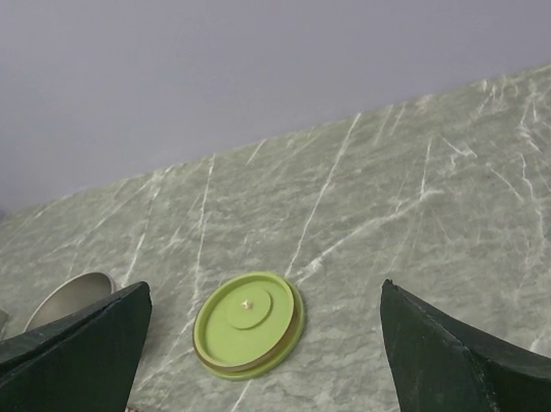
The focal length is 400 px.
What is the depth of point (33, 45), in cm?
58.9
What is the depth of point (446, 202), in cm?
39.8
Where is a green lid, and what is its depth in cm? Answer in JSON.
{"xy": [250, 322], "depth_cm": 37.8}
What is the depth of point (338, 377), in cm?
32.1
